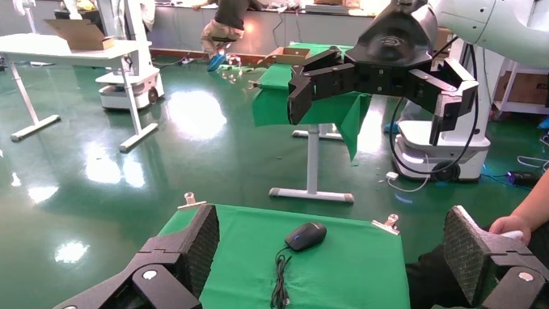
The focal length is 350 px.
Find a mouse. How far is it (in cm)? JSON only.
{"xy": [305, 236], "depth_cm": 87.3}
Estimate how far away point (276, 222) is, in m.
0.94
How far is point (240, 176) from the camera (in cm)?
223.3
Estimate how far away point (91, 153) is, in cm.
237.7
